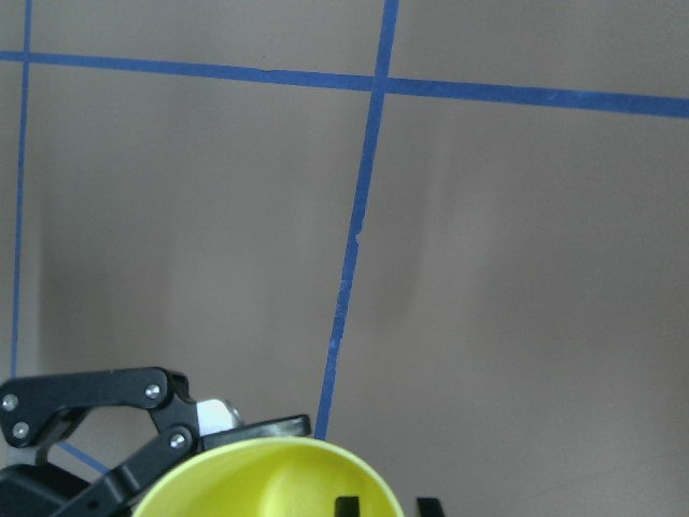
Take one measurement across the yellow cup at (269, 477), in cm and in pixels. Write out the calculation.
Actual size: about 7.0 cm
Opposite edges: (164, 477), (379, 477)
Apparent size = 379 - 164 = 215 px
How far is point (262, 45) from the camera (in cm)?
37.2
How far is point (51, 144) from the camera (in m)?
0.499
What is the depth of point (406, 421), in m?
0.349
